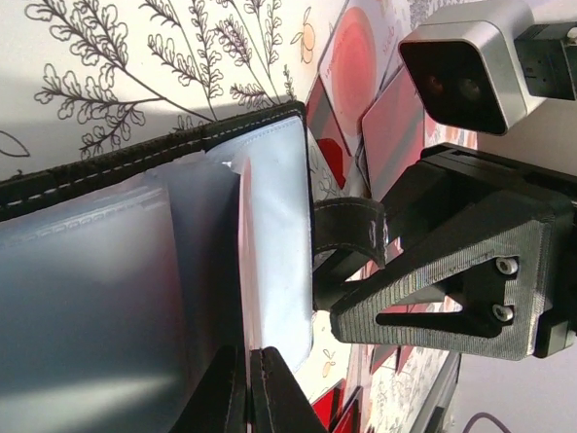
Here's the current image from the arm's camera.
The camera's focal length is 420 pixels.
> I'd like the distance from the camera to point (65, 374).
Roughly 7.4 cm.
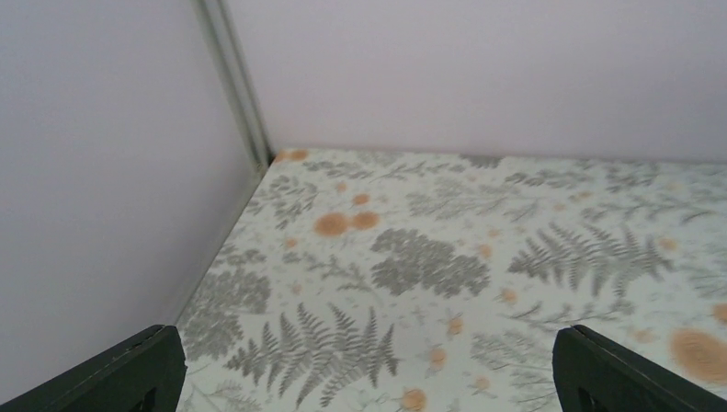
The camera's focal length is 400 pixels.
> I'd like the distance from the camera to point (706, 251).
Roughly 39.2 cm.
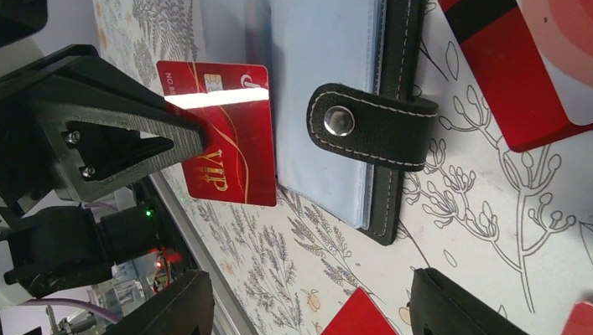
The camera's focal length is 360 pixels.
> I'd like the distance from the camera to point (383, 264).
Roughly 15.8 cm.
